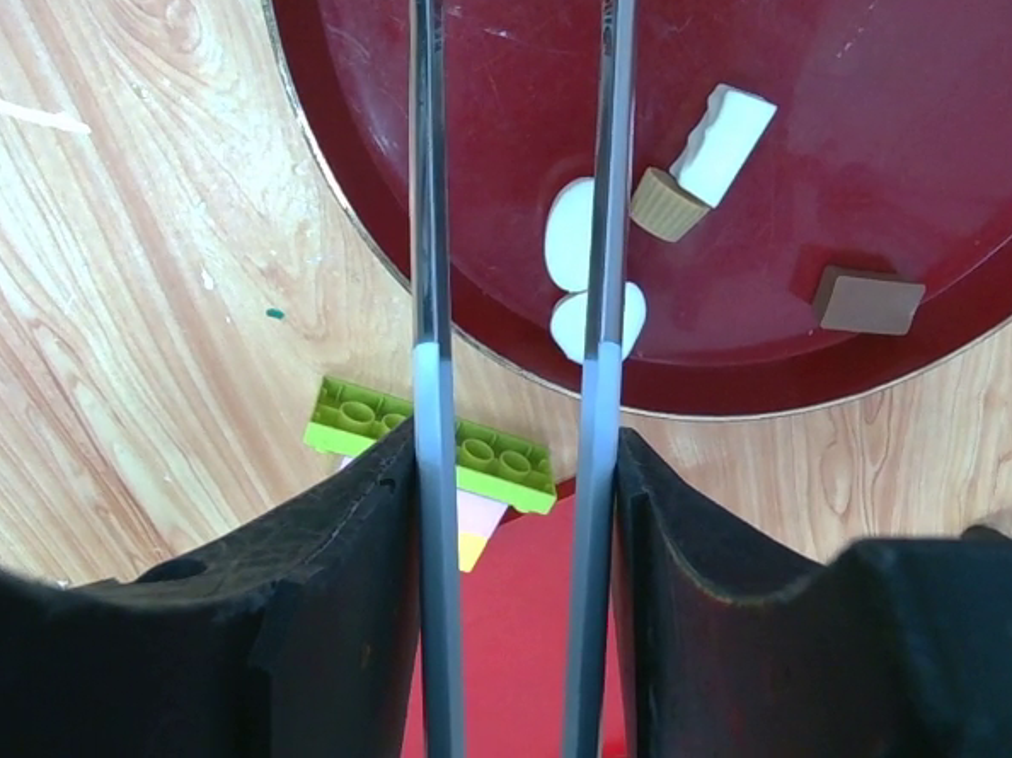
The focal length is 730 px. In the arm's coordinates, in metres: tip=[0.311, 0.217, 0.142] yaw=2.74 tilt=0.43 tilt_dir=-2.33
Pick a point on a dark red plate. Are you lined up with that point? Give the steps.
Dark red plate: pixel (939, 114)
Going straight down, the gripper lands at: (481, 243)
Error right in the picture ≈ 0.161 m
Error up in the picture ≈ 0.038 m
Picture right, in the arm's axes = (cos(yaw), sin(yaw)) = (cos(2.74), sin(2.74)) = (-0.920, 0.391)
Picture up, in the arm's axes = (-sin(yaw), cos(yaw)) = (-0.391, -0.920)
Move = error right × picture right + error up × picture up = 0.161 × (-0.920, 0.391) + 0.038 × (-0.391, -0.920) = (-0.163, 0.028) m
Goal = tip + move = (0.311, 0.217) + (-0.163, 0.028) = (0.148, 0.245) m
Distance to move = √((-0.163)² + 0.028²) = 0.165 m
Lined up (within 0.02 m)? 0.165 ≥ 0.02, so no
